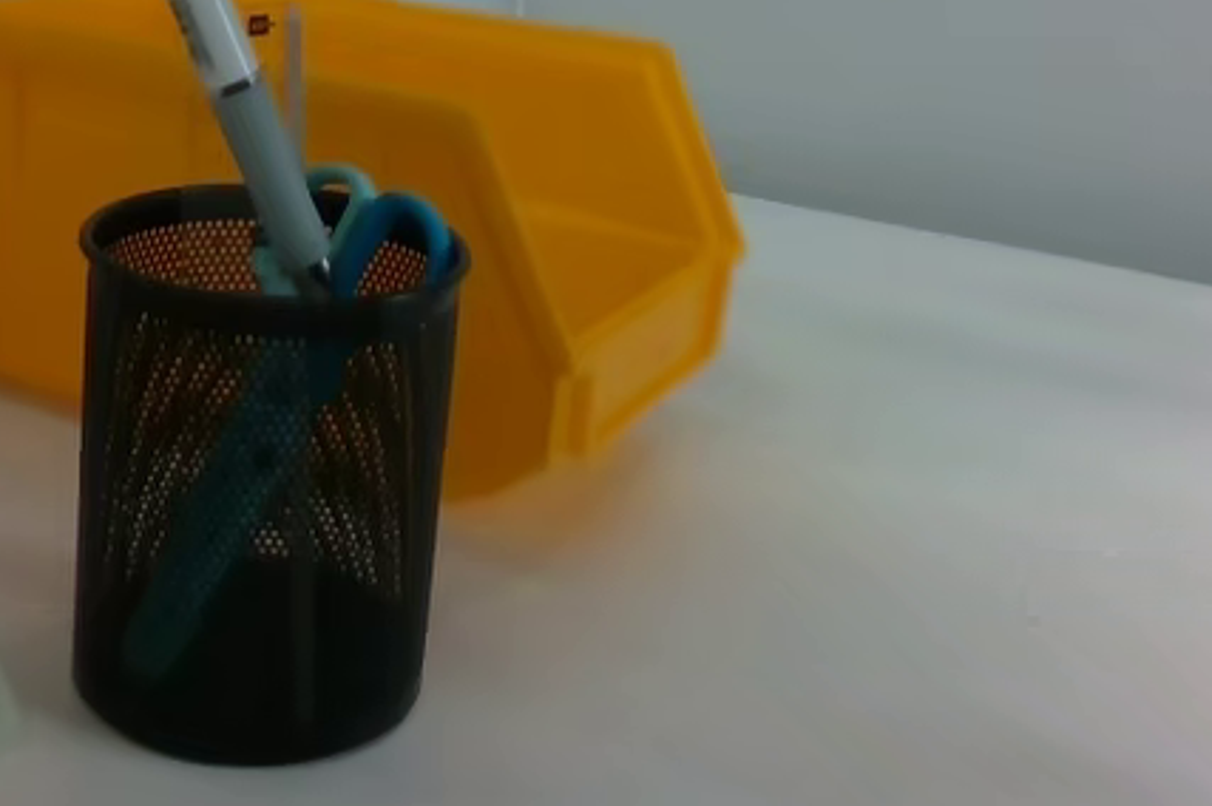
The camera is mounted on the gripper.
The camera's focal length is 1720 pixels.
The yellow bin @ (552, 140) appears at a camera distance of 56.1 cm.
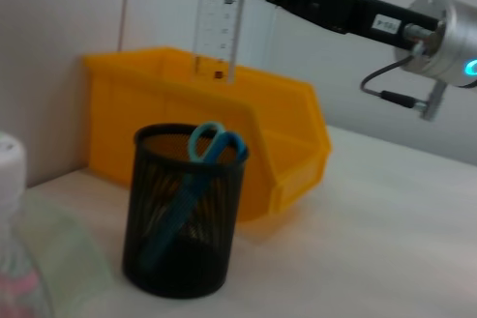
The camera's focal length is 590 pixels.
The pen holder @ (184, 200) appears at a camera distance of 39.1 cm.
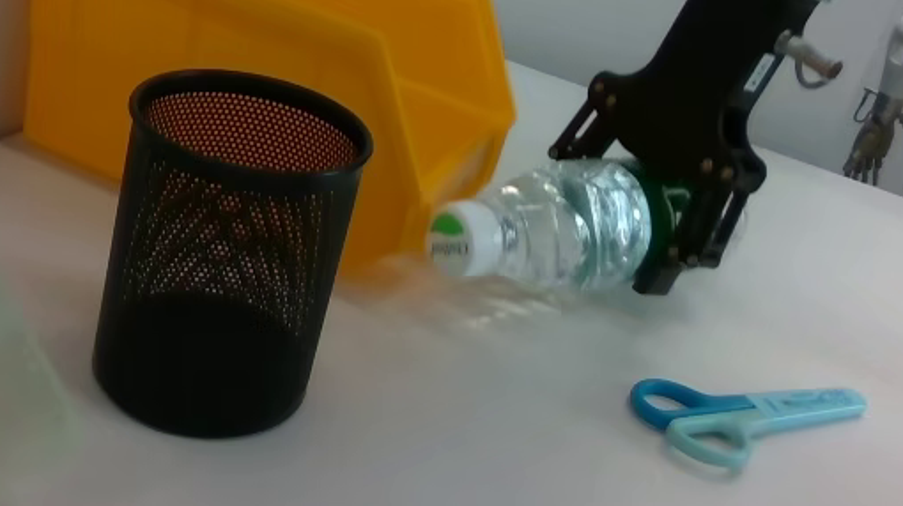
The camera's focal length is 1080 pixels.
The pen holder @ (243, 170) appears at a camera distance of 32.3 cm.
